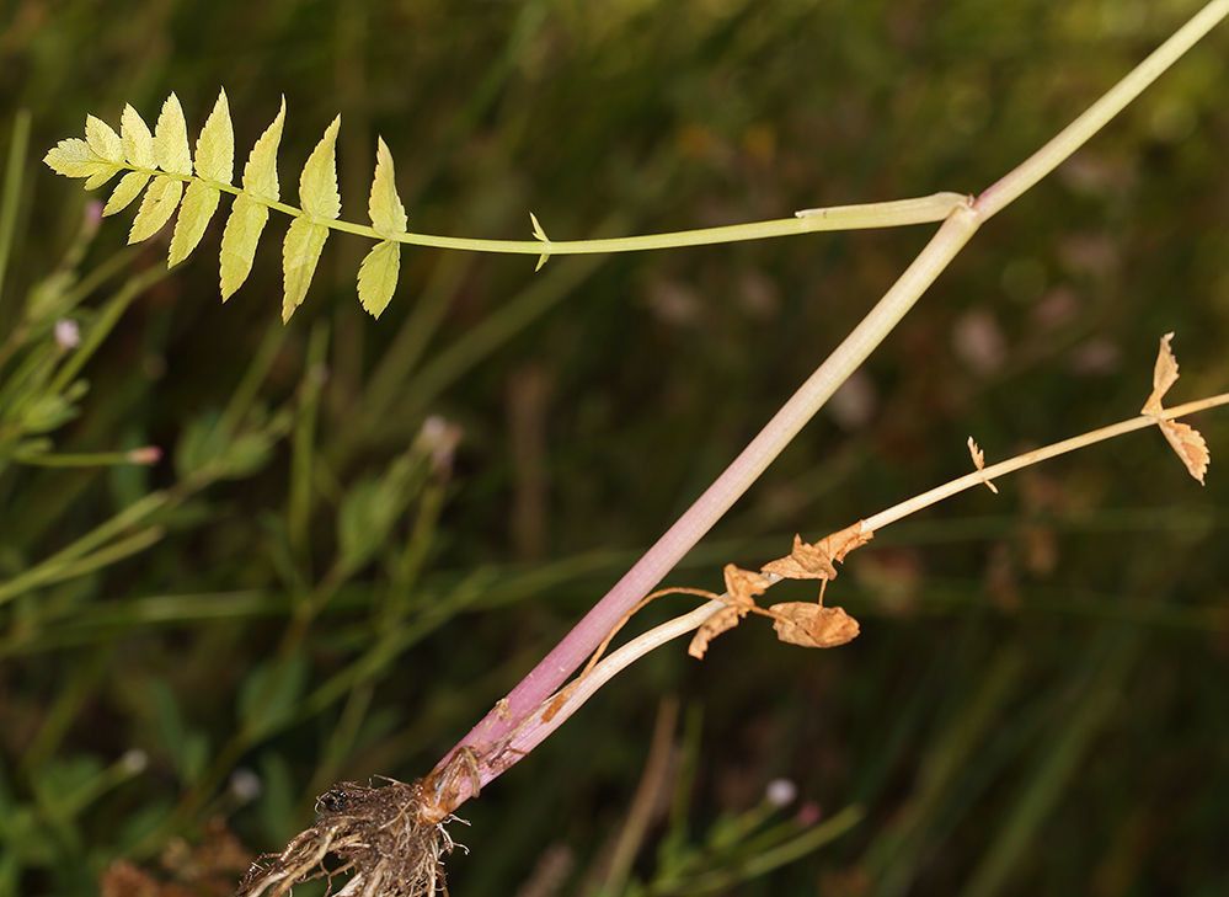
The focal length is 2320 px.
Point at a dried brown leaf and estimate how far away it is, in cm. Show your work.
Pixel: (818, 555)
Endpoints: (764, 572), (874, 533)
Span in the image = sqrt((874 - 764)^2 + (572 - 533)^2) = 117 px
True span ≈ 2.2 cm
Depth = focal length * true span / span in the image = 2320 * 2.2 / 117 = 43.6 cm
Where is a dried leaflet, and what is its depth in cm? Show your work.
Pixel: (1176, 428)
Endpoints: (1161, 337), (1200, 484)
Span in the image = sqrt((1200 - 1161)^2 + (484 - 337)^2) = 152 px
True span ≈ 2.8 cm
Depth = focal length * true span / span in the image = 2320 * 2.8 / 152 = 42.7 cm
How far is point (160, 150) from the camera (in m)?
0.418
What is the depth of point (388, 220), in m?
0.414
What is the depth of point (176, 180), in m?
0.420
